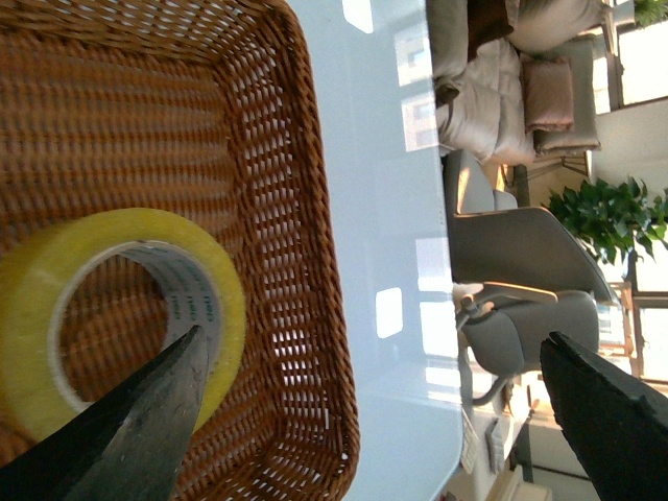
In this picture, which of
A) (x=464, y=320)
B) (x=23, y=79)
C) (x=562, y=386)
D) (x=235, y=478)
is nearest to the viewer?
(x=562, y=386)

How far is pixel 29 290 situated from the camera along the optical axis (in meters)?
0.145

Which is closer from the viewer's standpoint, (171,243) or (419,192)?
(171,243)

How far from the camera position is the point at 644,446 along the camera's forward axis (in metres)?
0.071

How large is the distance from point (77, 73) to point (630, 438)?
264mm

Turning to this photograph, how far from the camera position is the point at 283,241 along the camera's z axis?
0.289 m

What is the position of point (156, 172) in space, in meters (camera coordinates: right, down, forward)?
(-0.104, -0.049, 0.243)

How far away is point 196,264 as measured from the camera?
0.206m

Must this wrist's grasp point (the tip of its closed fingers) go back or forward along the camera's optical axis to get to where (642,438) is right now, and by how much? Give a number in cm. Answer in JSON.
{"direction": "back", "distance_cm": 3.0}

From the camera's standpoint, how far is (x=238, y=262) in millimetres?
287

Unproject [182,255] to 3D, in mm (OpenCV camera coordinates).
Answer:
(-73, 0, 201)

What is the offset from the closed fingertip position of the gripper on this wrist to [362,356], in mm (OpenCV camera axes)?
(22, 83, 329)

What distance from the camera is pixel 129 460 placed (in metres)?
0.069

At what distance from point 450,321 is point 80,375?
517mm

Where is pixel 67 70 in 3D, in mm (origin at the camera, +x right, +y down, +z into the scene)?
(-135, -94, 209)

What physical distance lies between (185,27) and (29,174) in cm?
12.3

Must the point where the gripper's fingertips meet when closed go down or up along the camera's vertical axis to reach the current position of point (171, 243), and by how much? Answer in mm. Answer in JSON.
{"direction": "up", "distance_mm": 27}

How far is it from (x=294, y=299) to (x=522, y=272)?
1.226m

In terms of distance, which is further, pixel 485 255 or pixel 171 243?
pixel 485 255

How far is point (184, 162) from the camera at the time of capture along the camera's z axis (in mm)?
259

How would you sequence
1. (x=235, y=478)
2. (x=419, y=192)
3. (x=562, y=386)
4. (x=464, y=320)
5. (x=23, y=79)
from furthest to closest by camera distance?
1. (x=464, y=320)
2. (x=419, y=192)
3. (x=235, y=478)
4. (x=23, y=79)
5. (x=562, y=386)

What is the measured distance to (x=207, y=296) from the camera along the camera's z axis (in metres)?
0.219

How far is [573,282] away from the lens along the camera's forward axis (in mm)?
1268

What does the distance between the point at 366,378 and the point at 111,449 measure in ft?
1.283

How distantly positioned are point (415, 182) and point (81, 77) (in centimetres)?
42.3

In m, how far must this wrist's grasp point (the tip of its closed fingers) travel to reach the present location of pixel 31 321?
0.122
